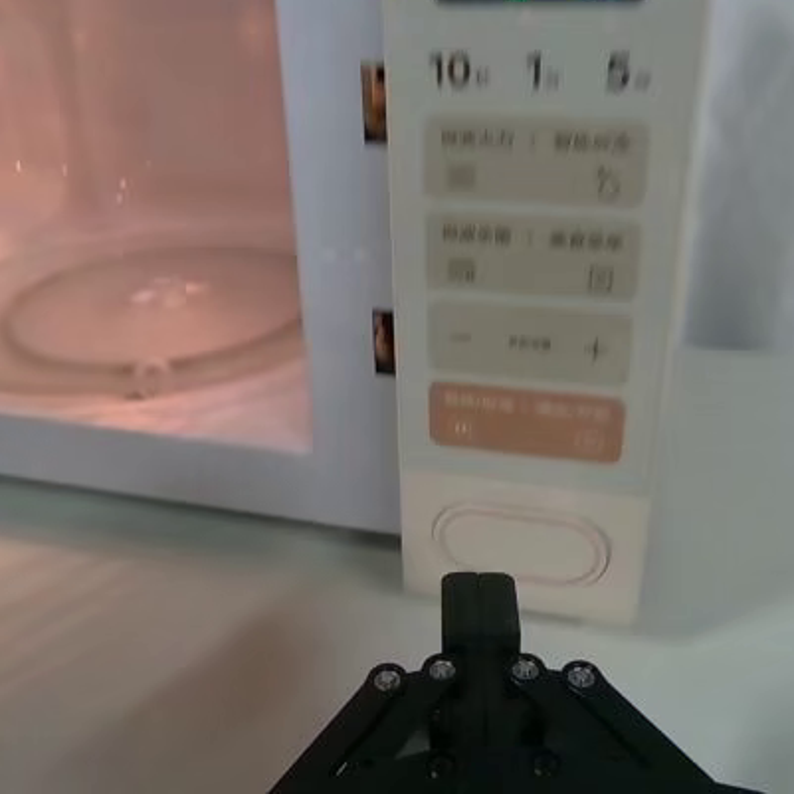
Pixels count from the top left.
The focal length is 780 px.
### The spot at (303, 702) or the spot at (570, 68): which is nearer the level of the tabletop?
spot at (303, 702)

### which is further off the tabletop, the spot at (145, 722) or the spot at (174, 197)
spot at (174, 197)

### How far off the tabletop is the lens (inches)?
8.4

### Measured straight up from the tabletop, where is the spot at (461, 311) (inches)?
4.8

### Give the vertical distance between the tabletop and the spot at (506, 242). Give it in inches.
5.6

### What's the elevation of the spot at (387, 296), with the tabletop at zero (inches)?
4.8

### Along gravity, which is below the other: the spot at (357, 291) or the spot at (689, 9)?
spot at (357, 291)

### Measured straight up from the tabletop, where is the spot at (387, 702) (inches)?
4.5

